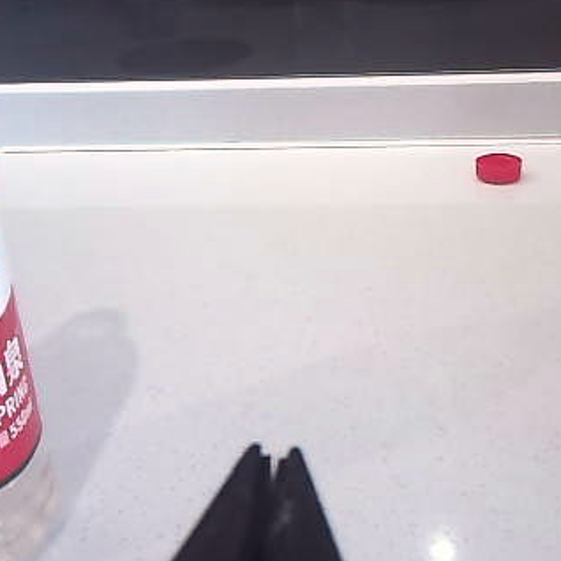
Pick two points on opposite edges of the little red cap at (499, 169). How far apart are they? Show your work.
Physical span ≈ 3.2 cm
Opposite edges: (477, 169), (521, 169)
Apparent span = 521 - 477 = 44 px
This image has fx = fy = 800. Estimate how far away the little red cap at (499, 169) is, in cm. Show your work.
Depth = focal length * physical span / apparent span = 800 * 3.2 / 44 = 58.2 cm
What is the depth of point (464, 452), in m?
0.311
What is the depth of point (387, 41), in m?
0.663
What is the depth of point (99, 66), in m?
0.680
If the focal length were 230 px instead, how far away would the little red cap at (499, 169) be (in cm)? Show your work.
Depth = focal length * physical span / apparent span = 230 * 3.2 / 44 = 16.7 cm
